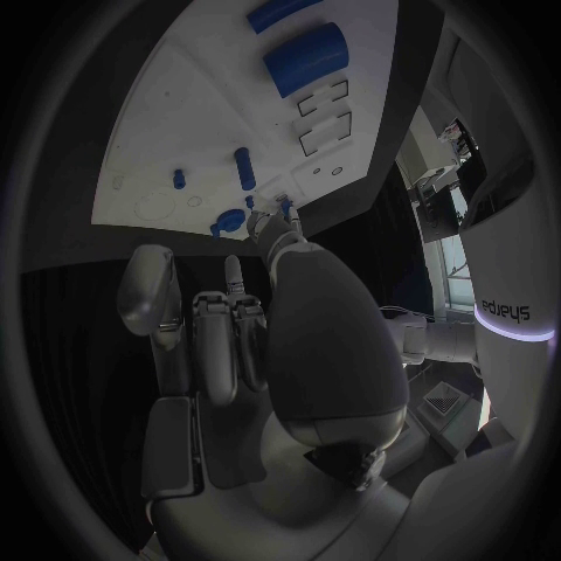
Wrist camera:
<question>So how far is the surface at (x=340, y=149) from the surface at (x=163, y=192)? Use cm.</question>
<answer>~27.6 centimeters</answer>
<question>Give the depth of the surface at (x=399, y=177) relative to the camera. Use cm.</question>
<answer>~107.3 centimeters</answer>
<question>What's the depth of the surface at (x=163, y=192) in this frame? Use cm.</question>
<answer>~16.5 centimeters</answer>
